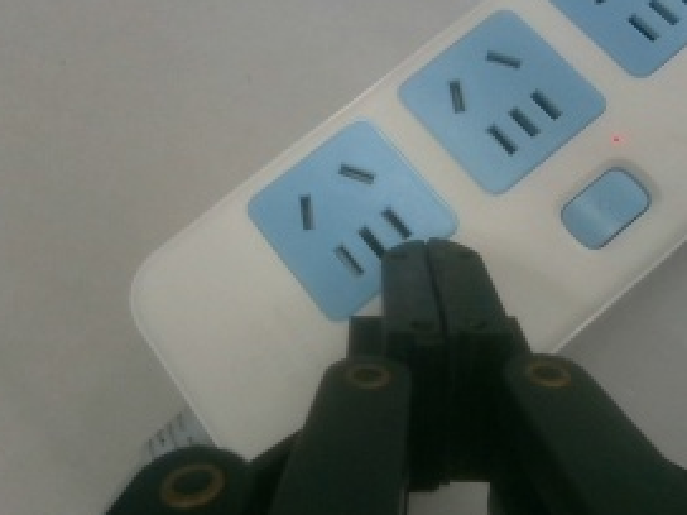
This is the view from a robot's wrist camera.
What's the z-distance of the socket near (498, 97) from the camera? About 0.121 m
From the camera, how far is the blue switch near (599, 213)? About 0.113 m
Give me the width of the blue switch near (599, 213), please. About 0.011 m
